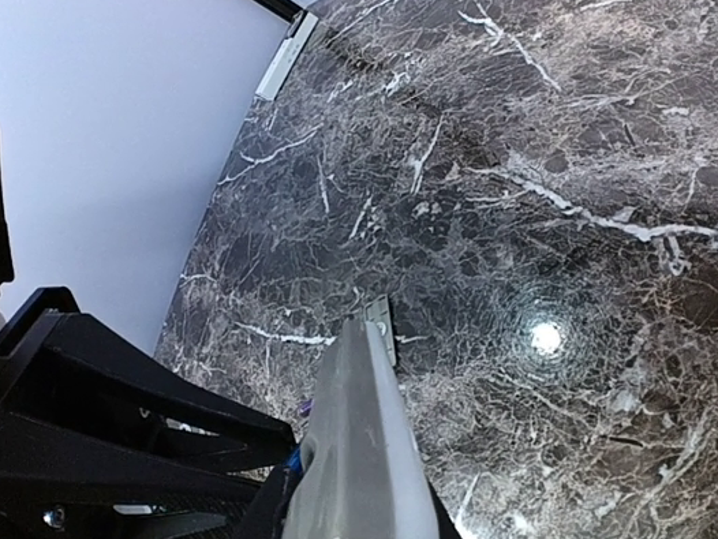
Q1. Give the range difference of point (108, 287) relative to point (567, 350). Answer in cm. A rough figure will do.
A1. 47 centimeters

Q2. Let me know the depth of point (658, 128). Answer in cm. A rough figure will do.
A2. 21 centimeters

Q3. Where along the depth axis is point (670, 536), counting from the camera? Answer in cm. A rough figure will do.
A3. 15 centimeters

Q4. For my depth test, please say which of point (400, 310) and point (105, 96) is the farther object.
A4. Point (105, 96)

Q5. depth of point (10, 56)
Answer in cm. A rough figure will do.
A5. 54 centimeters

